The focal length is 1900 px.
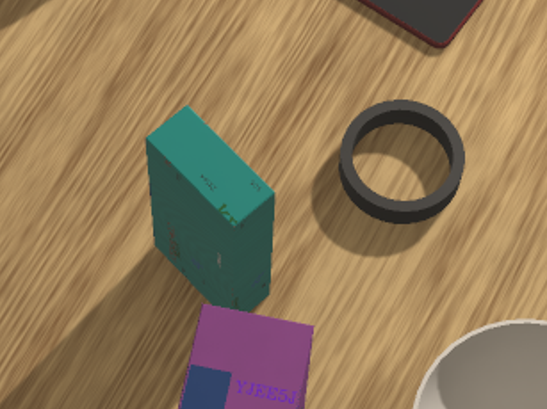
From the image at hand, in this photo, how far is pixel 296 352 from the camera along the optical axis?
1.183 m

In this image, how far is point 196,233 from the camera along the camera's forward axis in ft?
4.314

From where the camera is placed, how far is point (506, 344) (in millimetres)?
1366

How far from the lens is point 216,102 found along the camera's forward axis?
4.855 feet

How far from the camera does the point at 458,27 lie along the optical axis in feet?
4.930

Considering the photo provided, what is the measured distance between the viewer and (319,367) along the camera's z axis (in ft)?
4.573

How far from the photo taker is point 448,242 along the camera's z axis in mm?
1436
